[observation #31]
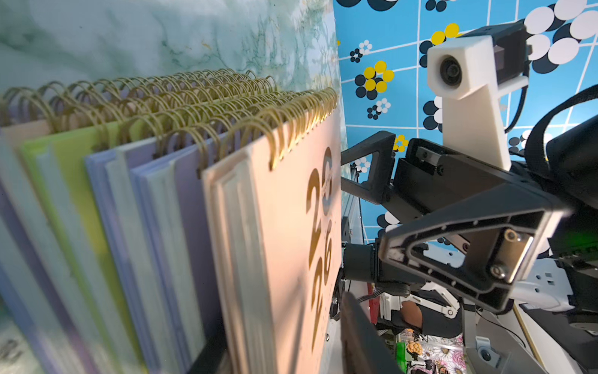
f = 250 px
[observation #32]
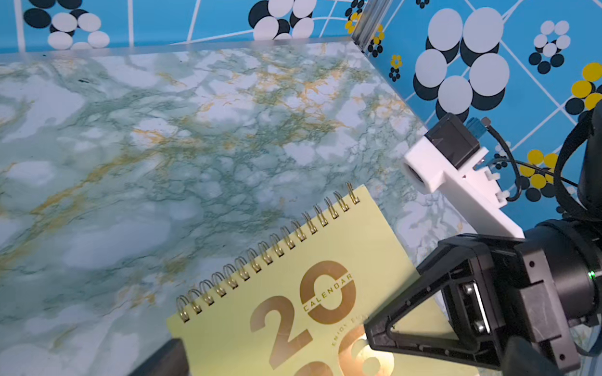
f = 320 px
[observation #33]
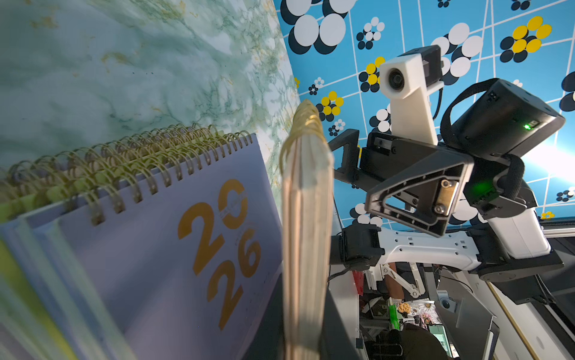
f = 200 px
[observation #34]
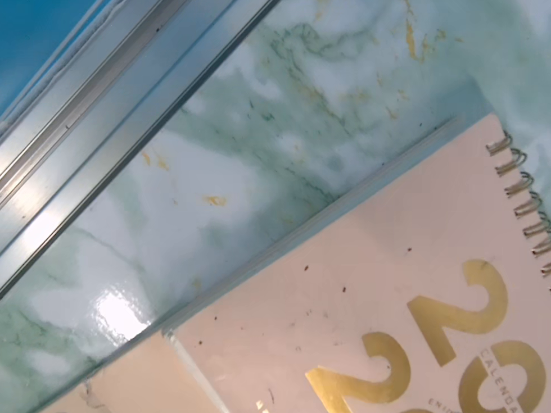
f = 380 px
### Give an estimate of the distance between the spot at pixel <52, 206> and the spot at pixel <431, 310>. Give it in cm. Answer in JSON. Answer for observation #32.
{"estimate_cm": 35.2}

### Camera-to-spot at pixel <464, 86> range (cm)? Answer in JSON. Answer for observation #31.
{"estimate_cm": 15.9}

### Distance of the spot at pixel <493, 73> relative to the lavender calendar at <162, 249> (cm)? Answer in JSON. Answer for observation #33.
{"estimate_cm": 80.1}

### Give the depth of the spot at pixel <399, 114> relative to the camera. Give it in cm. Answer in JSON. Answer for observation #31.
{"estimate_cm": 66.9}

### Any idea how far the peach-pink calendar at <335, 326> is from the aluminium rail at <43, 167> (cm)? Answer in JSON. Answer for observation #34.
{"estimate_cm": 14.4}

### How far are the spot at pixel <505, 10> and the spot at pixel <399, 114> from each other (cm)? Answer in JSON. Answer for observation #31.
{"estimate_cm": 28.2}

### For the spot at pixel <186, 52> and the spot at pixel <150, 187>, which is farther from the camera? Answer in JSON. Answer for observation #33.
{"estimate": "spot at pixel <186, 52>"}

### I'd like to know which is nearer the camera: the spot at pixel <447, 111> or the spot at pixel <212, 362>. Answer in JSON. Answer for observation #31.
{"estimate": "spot at pixel <212, 362>"}

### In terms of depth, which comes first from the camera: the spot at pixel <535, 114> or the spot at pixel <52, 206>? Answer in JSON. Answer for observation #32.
{"estimate": "spot at pixel <52, 206>"}

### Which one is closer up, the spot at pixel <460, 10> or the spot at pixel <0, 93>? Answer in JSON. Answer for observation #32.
{"estimate": "spot at pixel <0, 93>"}

